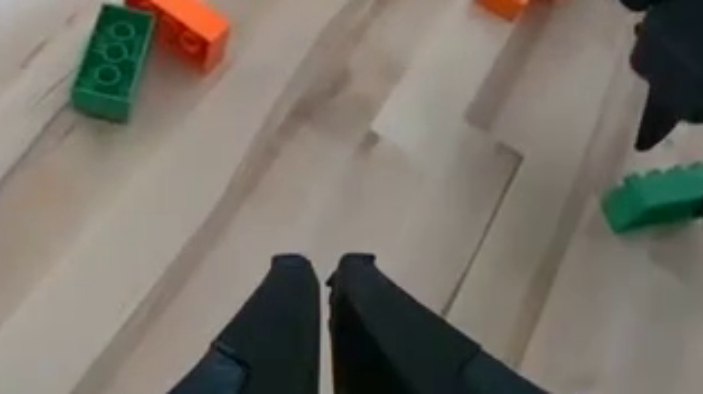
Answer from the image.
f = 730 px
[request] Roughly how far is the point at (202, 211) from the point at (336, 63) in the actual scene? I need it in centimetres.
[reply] ~13.5 centimetres
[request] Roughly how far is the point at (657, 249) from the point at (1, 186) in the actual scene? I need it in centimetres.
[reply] ~36.8 centimetres
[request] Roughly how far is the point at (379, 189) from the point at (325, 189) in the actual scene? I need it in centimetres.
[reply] ~3.1 centimetres
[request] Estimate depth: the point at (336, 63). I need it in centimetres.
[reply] I'd estimate 44.8 centimetres.
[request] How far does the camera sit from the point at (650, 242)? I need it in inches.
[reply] Estimated at 17.7 inches.
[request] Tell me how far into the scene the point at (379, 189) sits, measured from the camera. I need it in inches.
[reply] Approximately 16.3 inches.
